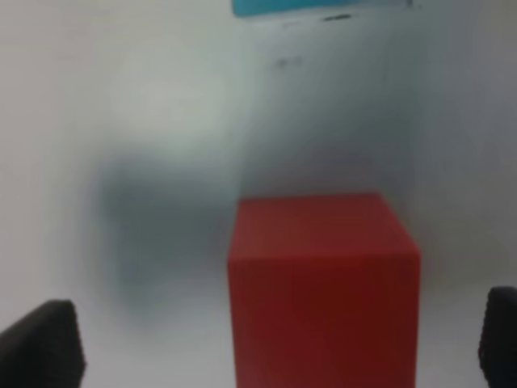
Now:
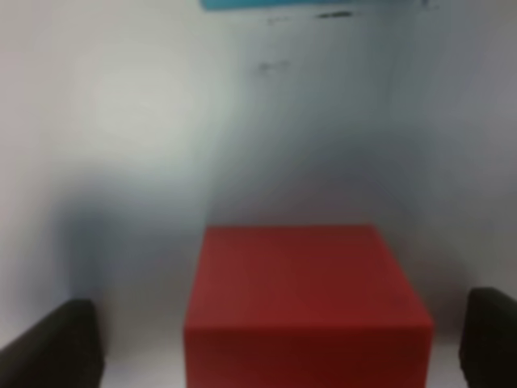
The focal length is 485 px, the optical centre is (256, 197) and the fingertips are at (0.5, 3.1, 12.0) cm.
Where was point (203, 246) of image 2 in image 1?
[237, 211]
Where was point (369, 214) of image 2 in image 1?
[376, 184]
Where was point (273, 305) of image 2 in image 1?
[295, 245]
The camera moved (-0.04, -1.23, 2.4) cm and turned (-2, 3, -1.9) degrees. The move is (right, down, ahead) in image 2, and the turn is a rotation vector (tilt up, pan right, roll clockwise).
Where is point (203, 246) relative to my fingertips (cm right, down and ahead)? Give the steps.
In image 1: (237, 211)
Lens distortion: small
Corrected for the turn = (237, 211) rotated by (2, -3, 1.9) degrees = (211, 193)
Parallax in y = 193 - 246 = -53 px
Pixels from centre = 193 - 197 = -4 px
Depth = (focal length × move down - pixels from centre × move ahead) / parallax = (485 × (-1.23) - (-4) × 2.4) / (-53) = (-596.55 - (-9.6)) / (-53) = -586.95 / (-53) = 11.1 cm
Right of the camera = (x - centre x) × depth / focal length = (203 - 256) × 11.1 / 485 = -1.2 cm
Down from the camera = (y - centre y) × depth / focal length = (246 - 197) × 11.1 / 485 = 1.1 cm
From the fingertips = (right, down, depth) - fingertips = (-1.2, 1.1, 11.1) - (0.5, 3.1, 12.0) = (-1.7, -2.0, -0.9) cm
If I closed now, would that point be between the fingertips? no
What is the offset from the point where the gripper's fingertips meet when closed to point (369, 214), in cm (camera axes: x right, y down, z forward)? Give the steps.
In image 1: (376, 184)
Lens distortion: small
Corrected for the turn = (376, 184) rotated by (2, -3, 1.9) degrees = (350, 171)
Parallax in y = 171 - 214 = -43 px
Pixels from centre = 171 - 197 = -26 px
Depth = (focal length × move down - pixels from centre × move ahead) / parallax = (485 × (-1.23) - (-26) × 2.4) / (-43) = (-596.55 - (-62.4)) / (-43) = -534.15 / (-43) = 12.4 cm
Right of the camera = (x - centre x) × depth / focal length = (369 - 256) × 12.4 / 485 = 2.9 cm
Down from the camera = (y - centre y) × depth / focal length = (214 - 197) × 12.4 / 485 = 0.4 cm
From the fingertips = (right, down, depth) - fingertips = (2.9, 0.4, 12.4) - (0.5, 3.1, 12.0) = (2.4, -2.7, 0.4) cm
If I closed now, would that point be between the fingertips? no
